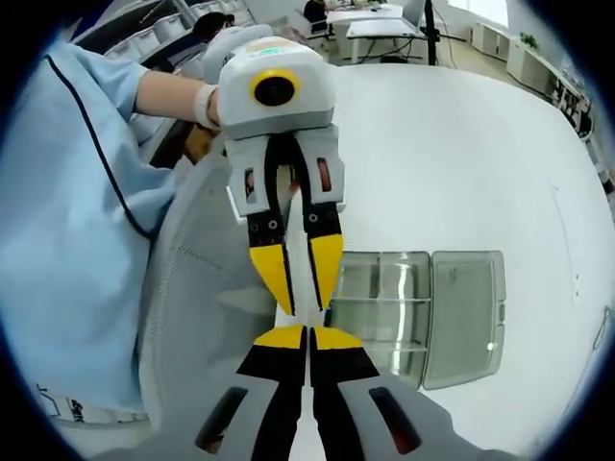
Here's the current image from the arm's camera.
- What's the straight distance from point (192, 208) over to point (166, 239), in centimetres? Round it.
= 5
- Depth of point (387, 179) minus depth of point (421, 320), in centimetres? Round it.
= 10
- which one closer to camera, point (360, 351) or point (383, 172)?
= point (360, 351)
- Measure how far point (421, 320) and point (360, 351) are from each other. Give it in centimetres. Round it.
= 17
- What's the camera depth reading for point (166, 239), in centimetres? Round it.
= 20
- Report the depth value at point (192, 208). Give it in centimetres. Round it.
= 22
- From this vantage point, how far off is point (290, 219), in centimetres? Round it.
= 32
